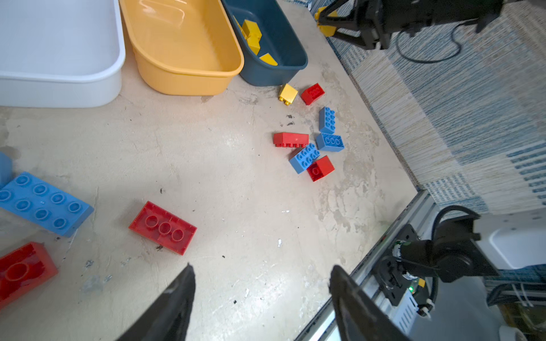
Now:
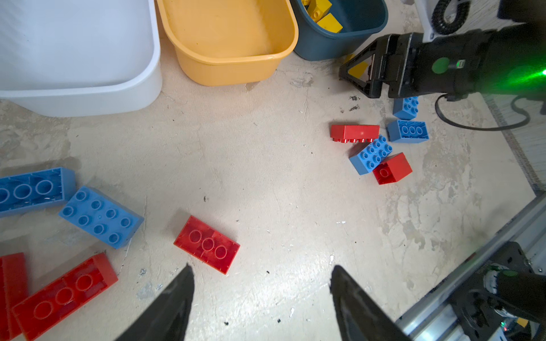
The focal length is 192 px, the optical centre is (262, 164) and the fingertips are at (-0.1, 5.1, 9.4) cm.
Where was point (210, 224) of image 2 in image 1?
[168, 210]
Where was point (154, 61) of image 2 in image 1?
[118, 63]
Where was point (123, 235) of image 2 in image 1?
[71, 222]
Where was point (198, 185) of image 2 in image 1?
[154, 178]
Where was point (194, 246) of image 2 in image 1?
[150, 230]
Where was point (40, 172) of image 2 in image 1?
out of view
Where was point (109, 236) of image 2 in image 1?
[54, 221]
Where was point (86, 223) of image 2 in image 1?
[26, 208]
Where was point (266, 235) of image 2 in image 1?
[221, 223]
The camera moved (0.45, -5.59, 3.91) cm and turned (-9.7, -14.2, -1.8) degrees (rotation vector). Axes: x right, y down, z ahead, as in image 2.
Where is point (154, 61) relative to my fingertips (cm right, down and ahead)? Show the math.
Same point in image 1: (118, 63)
Lens distortion: small
Corrected for the turn = (118, 63) rotated by (9.7, 14.2, 1.8) degrees = (175, 32)
Shift in y = 32 − 61 = -29 px
Pixels from centre = 32 − 164 = -132 px
Depth = (focal length × move down − pixels from centre × move ahead) ÷ shift = (192 × (-5.59) − (-132) × 3.91) ÷ (-29) = (-1073.28 − (-516.12)) ÷ (-29) = -557.16 ÷ (-29) = 19.2 cm
Right of the camera ≈ -10.9 cm
Down from the camera ≈ -9.7 cm
From the fingertips = (right, down, depth) − fingertips = (-10.9, -9.7, 19.2) − (-0.1, 5.1, 9.4) = (-10.8, -14.8, 9.8) cm
Is that point where the fingertips would close? no
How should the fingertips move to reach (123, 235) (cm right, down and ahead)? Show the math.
Same point in image 1: (71, 222)
Lens distortion: small
Corrected for the turn = (71, 222) rotated by (9.7, 14.2, 1.8) degrees = (151, 177)
Shift in y = 177 − 235 = -58 px
Pixels from centre = 177 − 164 = 13 px
Depth = (focal length × move down − pixels from centre × move ahead) ÷ shift = (192 × (-5.59) − 13 × 3.91) ÷ (-58) = (-1073.28 − 50.83) ÷ (-58) = -1124.11 ÷ (-58) = 19.4 cm
Right of the camera ≈ -14.1 cm
Down from the camera ≈ 6.7 cm
From the fingertips = (right, down, depth) − fingertips = (-14.1, 6.7, 19.4) − (-0.1, 5.1, 9.4) = (-14.0, 1.6, 10.0) cm
Is that point where the fingertips would close? no
